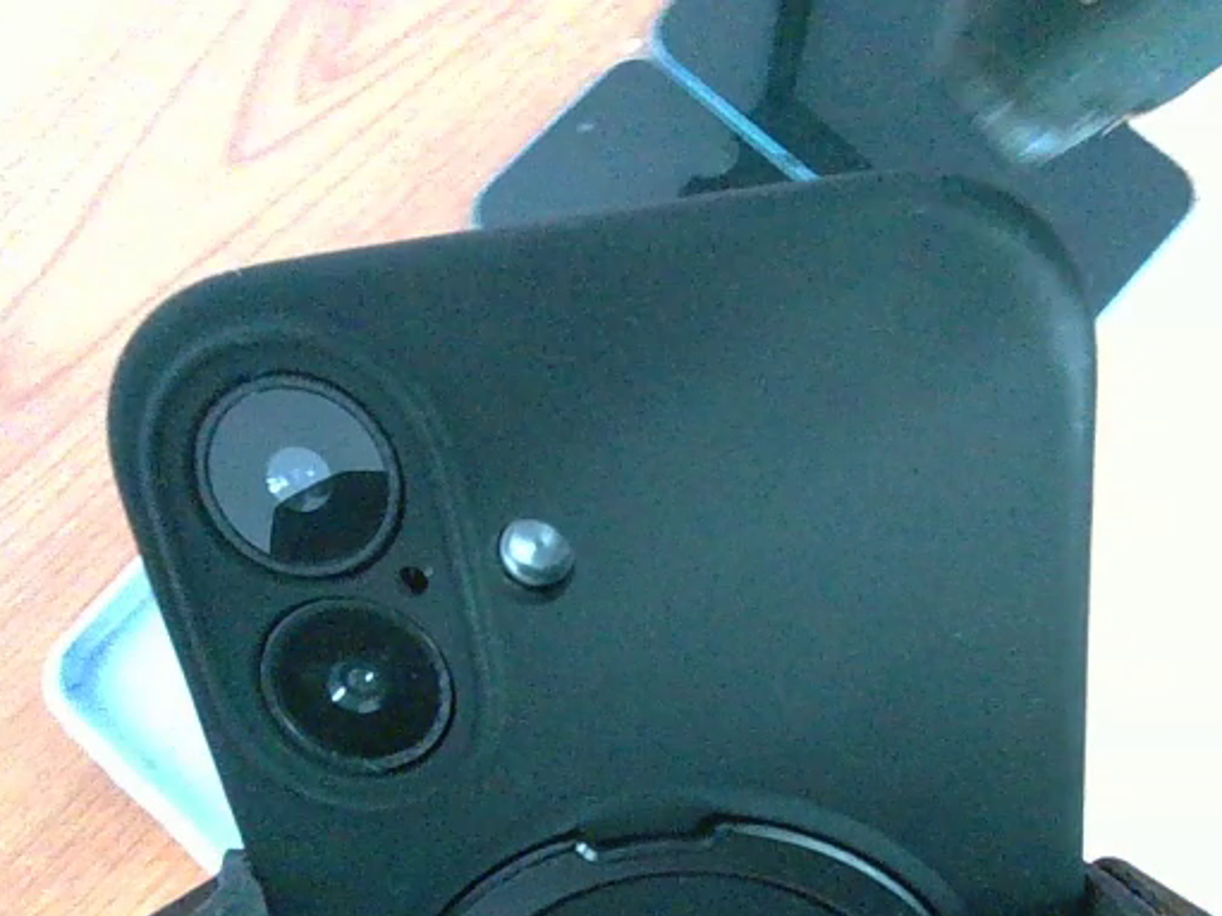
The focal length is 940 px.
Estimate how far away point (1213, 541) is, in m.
0.240
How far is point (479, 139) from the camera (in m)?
0.262
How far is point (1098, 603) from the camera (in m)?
0.237
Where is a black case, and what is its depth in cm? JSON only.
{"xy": [723, 874], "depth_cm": 7.9}
